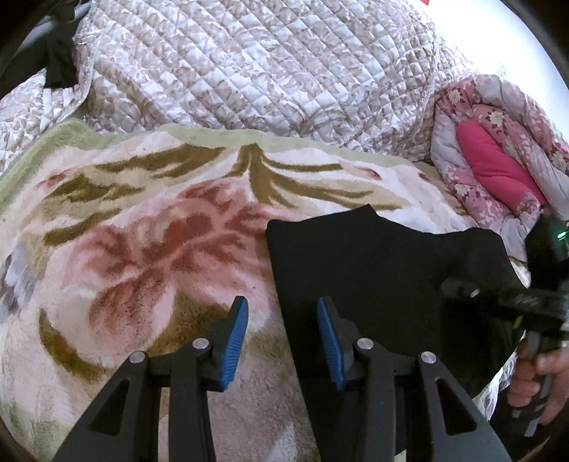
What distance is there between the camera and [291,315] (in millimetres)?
139

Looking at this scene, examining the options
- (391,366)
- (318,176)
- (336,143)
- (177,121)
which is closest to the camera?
(391,366)

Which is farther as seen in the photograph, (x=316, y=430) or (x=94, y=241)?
(x=94, y=241)

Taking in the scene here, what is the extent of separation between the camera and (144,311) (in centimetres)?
12.9

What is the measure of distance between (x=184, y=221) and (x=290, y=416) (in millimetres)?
176

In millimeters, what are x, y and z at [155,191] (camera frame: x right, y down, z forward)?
(-144, -61, 218)

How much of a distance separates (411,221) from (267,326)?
24.9 centimetres

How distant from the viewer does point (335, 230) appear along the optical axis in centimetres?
20.2

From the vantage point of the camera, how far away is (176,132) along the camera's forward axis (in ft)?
0.928

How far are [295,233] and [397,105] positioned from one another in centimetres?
47.3

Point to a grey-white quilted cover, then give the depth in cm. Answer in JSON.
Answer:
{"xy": [249, 71], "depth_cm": 31.0}

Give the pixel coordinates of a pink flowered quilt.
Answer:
(498, 160)

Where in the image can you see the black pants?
(373, 267)

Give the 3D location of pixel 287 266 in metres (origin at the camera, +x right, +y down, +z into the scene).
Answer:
(0.005, 0.017, 0.164)

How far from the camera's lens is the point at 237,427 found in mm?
88

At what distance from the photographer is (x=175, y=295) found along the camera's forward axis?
0.138 meters

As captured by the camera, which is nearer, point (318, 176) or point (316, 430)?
point (316, 430)

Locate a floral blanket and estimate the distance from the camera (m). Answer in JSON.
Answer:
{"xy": [142, 249], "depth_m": 0.168}

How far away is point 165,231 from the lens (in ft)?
0.590

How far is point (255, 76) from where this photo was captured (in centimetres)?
31.8

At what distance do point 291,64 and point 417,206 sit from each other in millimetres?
355
